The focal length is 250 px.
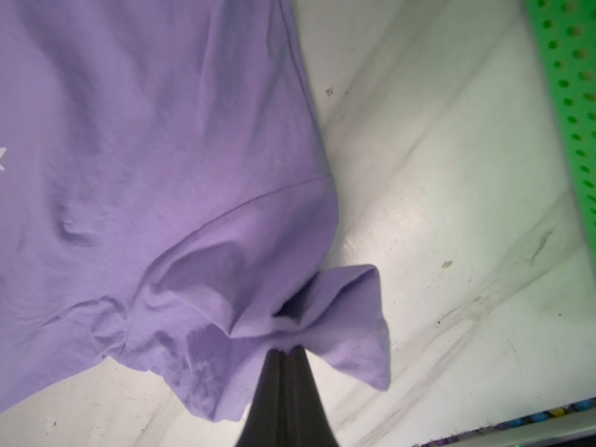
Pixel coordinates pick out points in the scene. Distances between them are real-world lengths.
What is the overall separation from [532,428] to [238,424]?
260mm

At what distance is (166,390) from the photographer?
0.680 ft

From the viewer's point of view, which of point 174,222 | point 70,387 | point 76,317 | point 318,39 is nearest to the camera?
point 318,39

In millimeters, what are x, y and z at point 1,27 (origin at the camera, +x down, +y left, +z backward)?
(-91, 148, -115)

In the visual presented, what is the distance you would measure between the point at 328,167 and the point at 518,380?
0.648ft

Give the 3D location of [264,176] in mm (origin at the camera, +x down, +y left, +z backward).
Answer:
(-24, 19, -138)

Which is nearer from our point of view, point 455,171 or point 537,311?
point 455,171

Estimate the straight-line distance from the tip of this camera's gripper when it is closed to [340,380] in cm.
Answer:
12.4

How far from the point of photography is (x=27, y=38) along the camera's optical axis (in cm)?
11.7

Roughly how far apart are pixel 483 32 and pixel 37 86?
0.222 metres

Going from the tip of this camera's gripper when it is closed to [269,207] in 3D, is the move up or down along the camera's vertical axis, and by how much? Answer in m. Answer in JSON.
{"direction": "up", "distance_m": 0.059}

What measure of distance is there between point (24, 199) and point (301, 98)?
190 mm

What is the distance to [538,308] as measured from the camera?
16.4 cm

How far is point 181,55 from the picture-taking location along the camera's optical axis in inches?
4.64

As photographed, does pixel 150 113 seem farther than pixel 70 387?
No

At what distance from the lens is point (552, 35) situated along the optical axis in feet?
0.349

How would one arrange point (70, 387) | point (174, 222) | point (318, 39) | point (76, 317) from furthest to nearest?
point (70, 387), point (76, 317), point (174, 222), point (318, 39)

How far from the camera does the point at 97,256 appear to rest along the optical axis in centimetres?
16.6

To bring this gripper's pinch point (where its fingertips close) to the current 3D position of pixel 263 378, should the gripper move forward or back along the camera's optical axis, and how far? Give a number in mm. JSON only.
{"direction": "back", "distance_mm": 19}

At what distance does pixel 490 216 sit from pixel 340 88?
0.342ft

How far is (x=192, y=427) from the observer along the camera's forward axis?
0.744 feet

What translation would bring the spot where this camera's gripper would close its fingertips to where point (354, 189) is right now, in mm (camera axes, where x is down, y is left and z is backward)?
(-68, -36, -46)

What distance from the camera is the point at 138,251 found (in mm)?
164

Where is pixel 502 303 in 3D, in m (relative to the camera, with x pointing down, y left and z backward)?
(0.047, -0.127, -0.164)

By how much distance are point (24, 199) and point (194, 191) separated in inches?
4.70

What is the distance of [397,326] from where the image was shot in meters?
0.174

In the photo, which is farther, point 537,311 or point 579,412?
point 579,412
